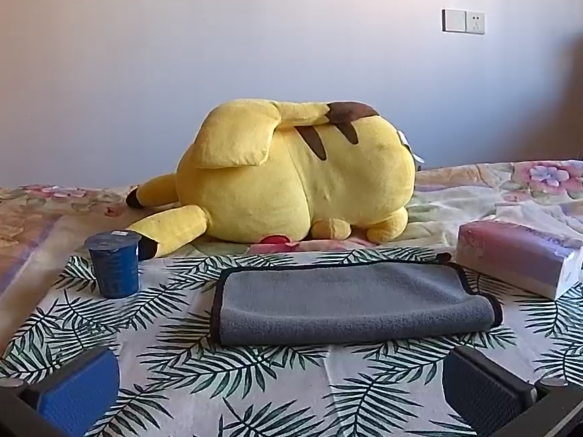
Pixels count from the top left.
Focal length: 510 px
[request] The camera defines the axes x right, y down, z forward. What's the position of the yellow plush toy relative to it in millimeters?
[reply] [6, -91, 724]
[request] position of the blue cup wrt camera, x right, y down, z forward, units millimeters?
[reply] [-183, 20, 515]
